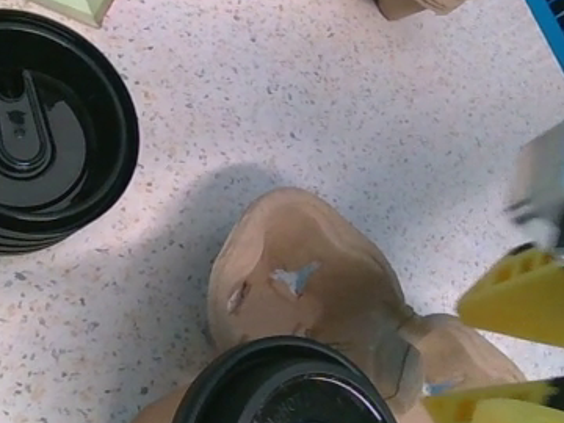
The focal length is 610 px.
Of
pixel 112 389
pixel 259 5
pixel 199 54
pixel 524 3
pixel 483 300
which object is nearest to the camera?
pixel 112 389

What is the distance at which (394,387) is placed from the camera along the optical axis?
297 millimetres

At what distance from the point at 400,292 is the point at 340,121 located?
135 millimetres

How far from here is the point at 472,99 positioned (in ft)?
1.704

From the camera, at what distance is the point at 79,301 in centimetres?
26.2

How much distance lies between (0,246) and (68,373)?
0.064m

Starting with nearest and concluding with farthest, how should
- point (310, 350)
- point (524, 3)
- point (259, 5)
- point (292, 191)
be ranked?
1. point (310, 350)
2. point (292, 191)
3. point (259, 5)
4. point (524, 3)

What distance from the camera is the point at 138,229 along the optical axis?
29.3 centimetres

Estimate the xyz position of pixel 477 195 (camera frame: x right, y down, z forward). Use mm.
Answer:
(144, -12, 473)

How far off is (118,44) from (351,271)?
0.571ft

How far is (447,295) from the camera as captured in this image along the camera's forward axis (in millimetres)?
412

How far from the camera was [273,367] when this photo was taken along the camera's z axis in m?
0.190

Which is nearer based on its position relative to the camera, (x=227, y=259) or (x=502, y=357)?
(x=227, y=259)

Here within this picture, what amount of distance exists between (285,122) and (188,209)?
9.8 cm

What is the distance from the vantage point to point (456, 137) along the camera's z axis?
485 mm

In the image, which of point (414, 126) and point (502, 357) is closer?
point (502, 357)

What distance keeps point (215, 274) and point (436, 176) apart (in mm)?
227

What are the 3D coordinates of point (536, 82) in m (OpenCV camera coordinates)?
(0.237, -0.122, 0.599)

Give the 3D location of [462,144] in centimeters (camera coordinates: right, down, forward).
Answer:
(13.8, -5.1, 48.6)

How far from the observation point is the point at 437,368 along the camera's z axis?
11.87 inches

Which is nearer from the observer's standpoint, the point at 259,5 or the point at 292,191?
the point at 292,191

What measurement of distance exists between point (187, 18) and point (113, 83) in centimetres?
13.1

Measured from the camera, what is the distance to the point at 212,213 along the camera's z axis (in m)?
0.322
